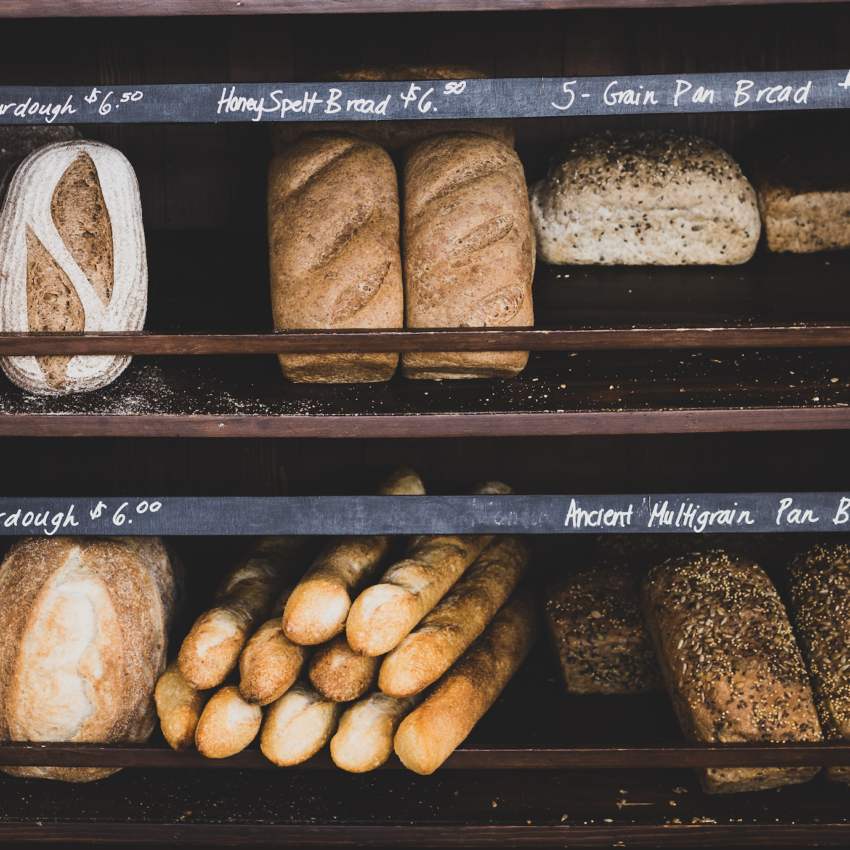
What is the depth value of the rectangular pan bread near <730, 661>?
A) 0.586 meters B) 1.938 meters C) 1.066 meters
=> C) 1.066 meters
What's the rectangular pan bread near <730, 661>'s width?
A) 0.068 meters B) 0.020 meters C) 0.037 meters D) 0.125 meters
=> D) 0.125 meters
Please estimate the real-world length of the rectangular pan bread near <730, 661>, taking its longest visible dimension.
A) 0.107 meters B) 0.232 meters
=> B) 0.232 meters
